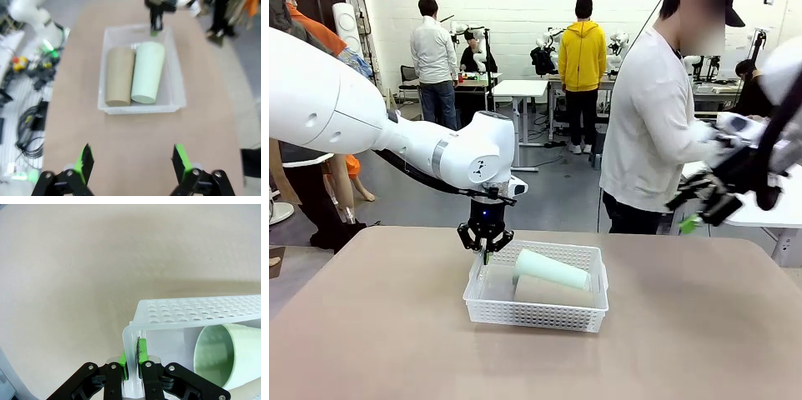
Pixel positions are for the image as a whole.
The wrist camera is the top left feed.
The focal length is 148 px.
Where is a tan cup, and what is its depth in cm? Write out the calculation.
Position in the image: (119, 75)
Endpoints: (106, 76), (132, 77)
Span in the image = sqrt((132 - 106)^2 + (77 - 76)^2) = 26 px
Real span ≈ 6.7 cm
Distance = focal length * real span / span in the image = 148 * 6.7 / 26 = 38.1 cm
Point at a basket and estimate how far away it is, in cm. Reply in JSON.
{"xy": [140, 109], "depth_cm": 35.2}
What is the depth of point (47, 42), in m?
0.66
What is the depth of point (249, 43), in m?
1.64
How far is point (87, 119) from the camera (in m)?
0.41
